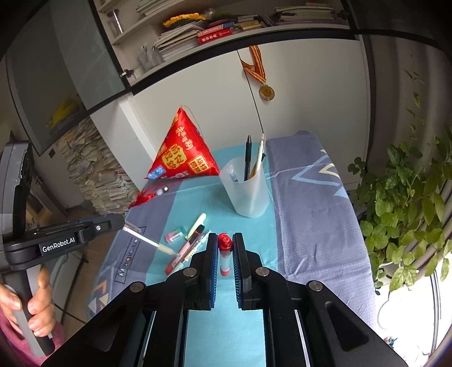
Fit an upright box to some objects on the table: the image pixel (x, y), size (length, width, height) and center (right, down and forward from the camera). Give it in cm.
- translucent plastic pen cup: [249, 198]; [7.7, 6.6, 9.2]; [3.4, 1.4, 32.1] cm

